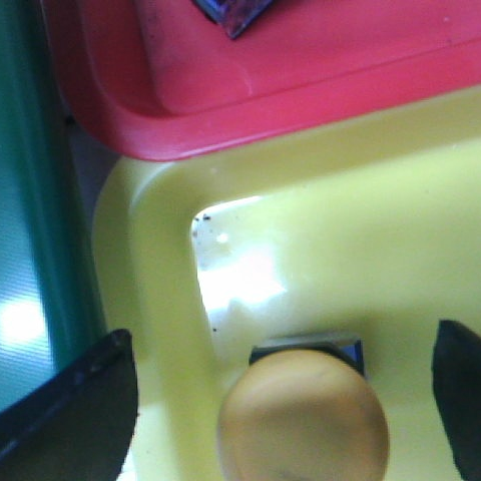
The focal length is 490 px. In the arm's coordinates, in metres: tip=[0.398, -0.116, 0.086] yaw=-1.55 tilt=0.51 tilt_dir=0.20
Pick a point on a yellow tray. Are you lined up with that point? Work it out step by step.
Yellow tray: at (381, 224)
Going straight down, the gripper lands at: (294, 364)
Error right in the picture ~ 0.028 m
Error up in the picture ~ 0.041 m
Picture right, in the arm's axes = (cos(yaw), sin(yaw)) = (cos(-1.55), sin(-1.55)) = (0.021, -1.000)
Picture up, in the arm's axes = (-sin(yaw), cos(yaw)) = (1.000, 0.021)
Move = error right * picture right + error up * picture up = 0.028 * (0.021, -1.000) + 0.041 * (1.000, 0.021) = (0.042, -0.027) m
New position = tip + move = (0.398, -0.116) + (0.042, -0.027) = (0.440, -0.143) m
Distance to move = sqrt(0.042**2 + (-0.027)**2) = 0.050 m
Lined up (within 0.02 m)? 0.050 >= 0.02, so no
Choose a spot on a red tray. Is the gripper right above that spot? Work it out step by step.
Red tray: at (154, 77)
Going straight down, the gripper lands at: (294, 364)
Error right in the picture ~ -0.058 m
Error up in the picture ~ 0.102 m
Picture right, in the arm's axes = (cos(yaw), sin(yaw)) = (cos(-1.55), sin(-1.55)) = (0.021, -1.000)
Picture up, in the arm's axes = (-sin(yaw), cos(yaw)) = (1.000, 0.021)
Move = error right * picture right + error up * picture up = -0.058 * (0.021, -1.000) + 0.102 * (1.000, 0.021) = (0.101, 0.060) m
New position = tip + move = (0.398, -0.116) + (0.101, 0.060) = (0.499, -0.056) m
Distance to move = sqrt(0.101**2 + 0.060**2) = 0.117 m
Lined up (within 0.02 m)? 0.117 >= 0.02, so no
